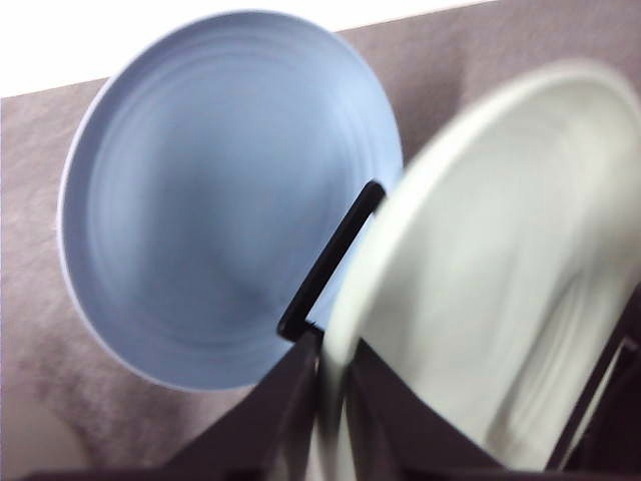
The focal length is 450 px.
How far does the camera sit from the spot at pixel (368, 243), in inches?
4.5
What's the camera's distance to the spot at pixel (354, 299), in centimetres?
10.8
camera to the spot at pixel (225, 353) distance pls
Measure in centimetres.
26.1
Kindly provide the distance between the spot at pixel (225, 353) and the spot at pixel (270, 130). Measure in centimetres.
12.9
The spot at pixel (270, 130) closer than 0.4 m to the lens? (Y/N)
Y
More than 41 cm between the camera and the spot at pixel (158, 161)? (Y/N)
N
